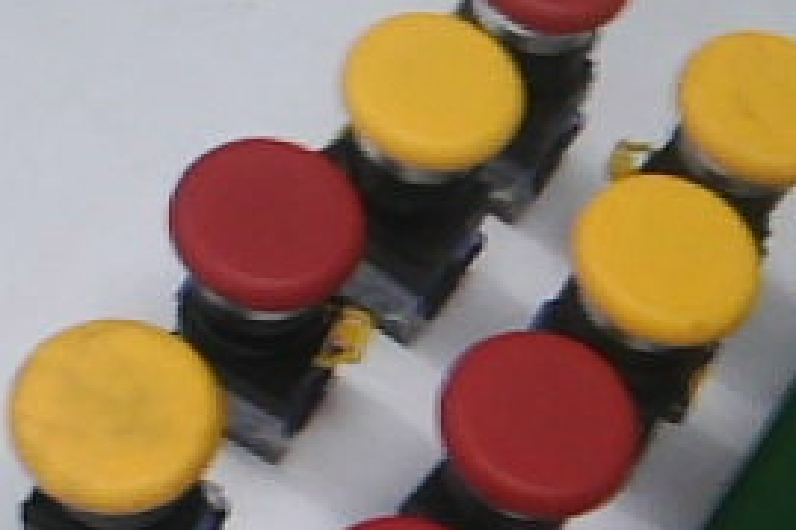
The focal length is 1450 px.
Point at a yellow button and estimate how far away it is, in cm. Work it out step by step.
Location: (116, 407)
Edges: (10, 417), (223, 417)
Apparent size = 223 − 10 = 213 px
Real size ≈ 3.7 cm
Distance from the camera = focal length × real size / apparent size = 1450 × 3.7 / 213 = 25.2 cm
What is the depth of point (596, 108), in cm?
39.5
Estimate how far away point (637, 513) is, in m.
0.35
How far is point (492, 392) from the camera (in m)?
0.27
